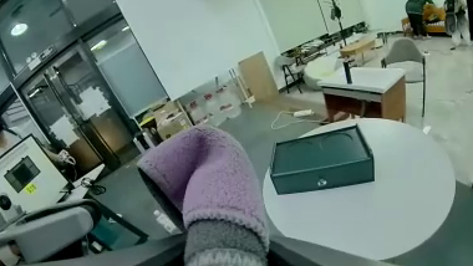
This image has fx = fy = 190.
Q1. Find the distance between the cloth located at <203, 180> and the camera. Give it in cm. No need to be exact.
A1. 9 centimeters

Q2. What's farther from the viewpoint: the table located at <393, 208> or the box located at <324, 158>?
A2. the box

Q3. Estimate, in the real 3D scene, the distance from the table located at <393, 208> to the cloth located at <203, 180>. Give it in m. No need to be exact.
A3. 0.39 meters

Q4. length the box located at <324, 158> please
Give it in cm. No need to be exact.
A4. 23 centimeters

